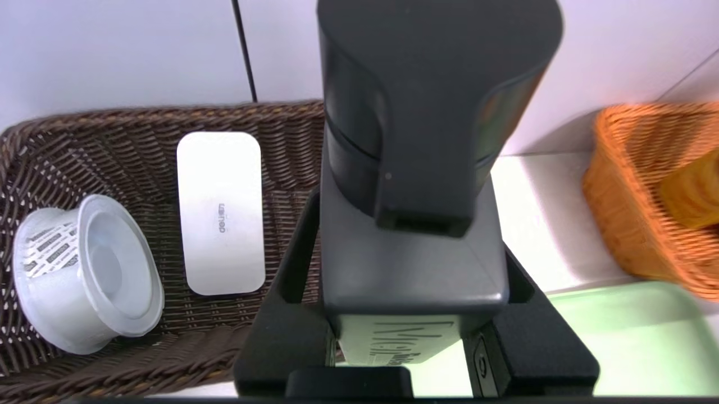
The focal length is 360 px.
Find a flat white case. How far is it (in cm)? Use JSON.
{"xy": [221, 213], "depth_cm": 28.1}
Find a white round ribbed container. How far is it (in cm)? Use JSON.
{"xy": [84, 275], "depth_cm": 22.1}
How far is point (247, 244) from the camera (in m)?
0.289
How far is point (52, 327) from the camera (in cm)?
21.6
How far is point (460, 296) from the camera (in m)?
0.087
